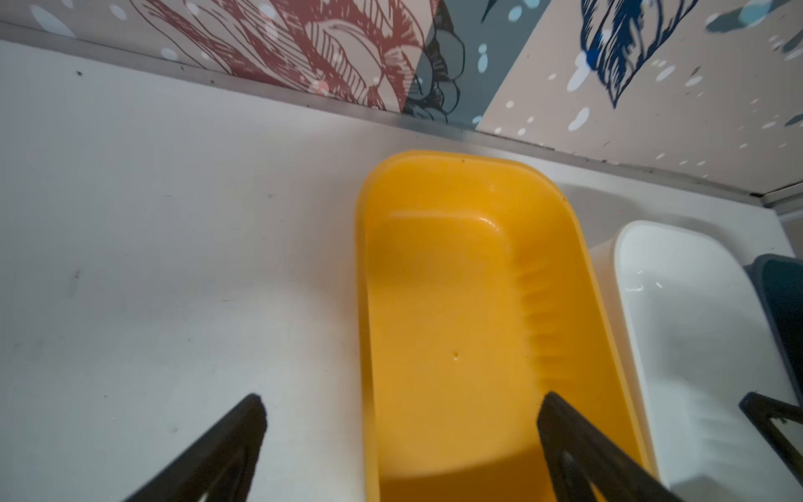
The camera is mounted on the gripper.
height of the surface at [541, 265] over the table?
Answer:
It's 31 mm up.
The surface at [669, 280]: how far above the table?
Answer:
Its height is 18 mm.
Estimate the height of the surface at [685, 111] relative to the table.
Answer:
It's 61 mm up.
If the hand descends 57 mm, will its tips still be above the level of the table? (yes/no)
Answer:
yes
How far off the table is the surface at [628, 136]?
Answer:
It's 18 mm up.
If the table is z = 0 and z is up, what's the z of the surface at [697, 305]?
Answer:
Its height is 23 mm.
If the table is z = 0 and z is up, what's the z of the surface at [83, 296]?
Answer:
It's 0 mm up.
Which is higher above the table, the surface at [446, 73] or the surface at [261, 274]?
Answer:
The surface at [446, 73] is higher.
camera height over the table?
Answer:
The camera is at 204 mm.
